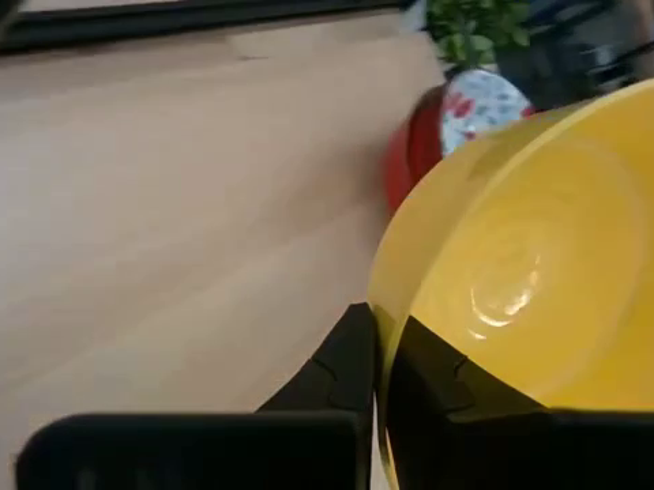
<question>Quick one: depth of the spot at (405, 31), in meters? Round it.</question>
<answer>Roughly 0.35 m.</answer>
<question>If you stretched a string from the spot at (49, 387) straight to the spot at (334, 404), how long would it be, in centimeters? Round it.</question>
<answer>Best guess: 17 cm.</answer>
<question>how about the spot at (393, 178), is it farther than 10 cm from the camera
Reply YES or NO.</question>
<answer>YES</answer>
